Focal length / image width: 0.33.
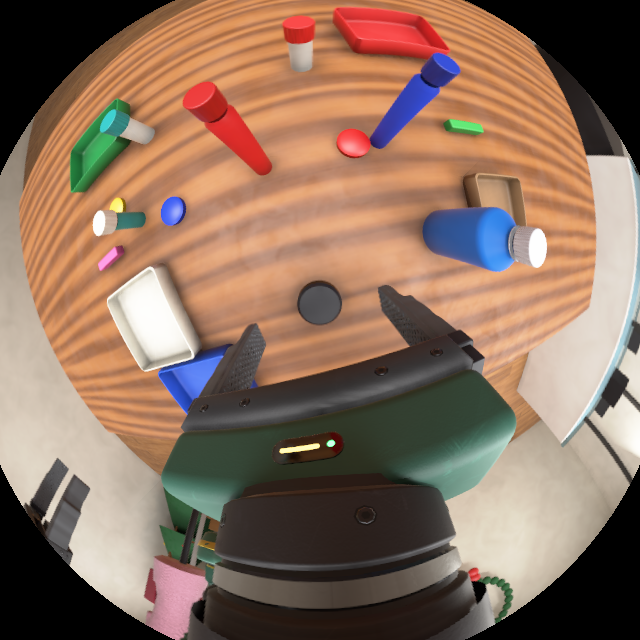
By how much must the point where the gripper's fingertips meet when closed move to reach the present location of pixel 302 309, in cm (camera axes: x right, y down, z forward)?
(-1.9, -0.9, 4.6)

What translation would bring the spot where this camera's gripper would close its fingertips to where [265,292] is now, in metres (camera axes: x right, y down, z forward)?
(-0.062, -0.029, 0.052)

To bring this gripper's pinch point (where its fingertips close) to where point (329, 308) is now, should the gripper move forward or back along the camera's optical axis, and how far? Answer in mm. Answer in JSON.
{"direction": "forward", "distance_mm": 46}

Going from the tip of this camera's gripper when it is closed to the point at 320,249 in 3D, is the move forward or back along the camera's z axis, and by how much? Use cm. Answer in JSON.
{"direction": "forward", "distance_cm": 3.4}

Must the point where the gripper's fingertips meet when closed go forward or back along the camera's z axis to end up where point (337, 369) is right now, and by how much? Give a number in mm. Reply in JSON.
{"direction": "back", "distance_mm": 111}

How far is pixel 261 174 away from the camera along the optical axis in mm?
179

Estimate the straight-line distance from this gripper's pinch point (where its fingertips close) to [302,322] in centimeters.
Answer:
7.2

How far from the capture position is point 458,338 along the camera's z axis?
0.08 metres

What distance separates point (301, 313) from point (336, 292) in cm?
4.5

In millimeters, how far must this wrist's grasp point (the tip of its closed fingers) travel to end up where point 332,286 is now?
53

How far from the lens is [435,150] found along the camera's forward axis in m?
0.17

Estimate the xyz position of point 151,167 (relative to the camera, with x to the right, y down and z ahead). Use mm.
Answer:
(-219, -198, 160)

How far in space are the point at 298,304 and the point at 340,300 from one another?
1.82 inches

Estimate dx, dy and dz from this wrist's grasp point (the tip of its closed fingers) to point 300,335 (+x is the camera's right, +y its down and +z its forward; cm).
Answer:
(-2.4, 2.2, 7.5)

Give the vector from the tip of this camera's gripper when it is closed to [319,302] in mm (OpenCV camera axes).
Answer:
(0, -16, 43)

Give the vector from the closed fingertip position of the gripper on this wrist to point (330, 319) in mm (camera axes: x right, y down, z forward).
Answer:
(12, 2, 51)

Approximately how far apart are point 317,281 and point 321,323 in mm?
47

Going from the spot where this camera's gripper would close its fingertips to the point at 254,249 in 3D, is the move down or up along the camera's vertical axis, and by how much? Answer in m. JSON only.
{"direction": "up", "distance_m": 0.075}

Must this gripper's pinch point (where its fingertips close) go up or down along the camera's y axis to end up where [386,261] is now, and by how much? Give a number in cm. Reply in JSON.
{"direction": "up", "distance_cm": 6.4}

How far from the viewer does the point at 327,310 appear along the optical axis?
233 millimetres
